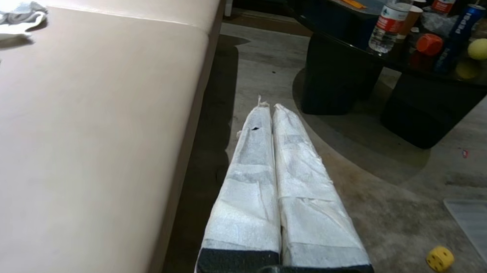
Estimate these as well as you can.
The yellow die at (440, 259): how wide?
73 mm

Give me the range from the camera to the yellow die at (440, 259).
858 mm

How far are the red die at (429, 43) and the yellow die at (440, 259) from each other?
615 mm

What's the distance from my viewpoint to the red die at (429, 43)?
923 mm

